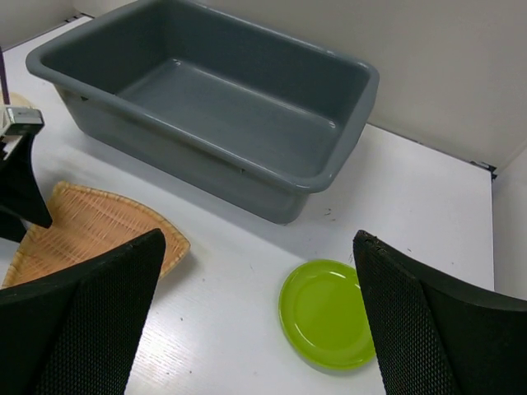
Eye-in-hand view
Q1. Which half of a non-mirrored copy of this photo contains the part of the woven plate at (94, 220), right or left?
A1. left

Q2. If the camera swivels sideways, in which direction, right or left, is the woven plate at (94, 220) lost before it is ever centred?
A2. right

